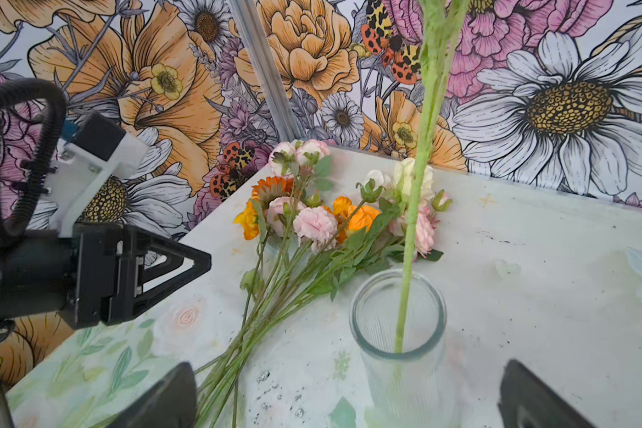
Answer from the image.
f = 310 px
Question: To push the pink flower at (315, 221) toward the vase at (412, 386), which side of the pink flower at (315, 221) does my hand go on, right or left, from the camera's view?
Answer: Left.

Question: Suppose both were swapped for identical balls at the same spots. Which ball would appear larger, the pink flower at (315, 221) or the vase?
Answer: The vase.

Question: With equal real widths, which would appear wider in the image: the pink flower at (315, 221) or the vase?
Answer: The vase.

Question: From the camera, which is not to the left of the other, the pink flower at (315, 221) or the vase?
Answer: The vase.

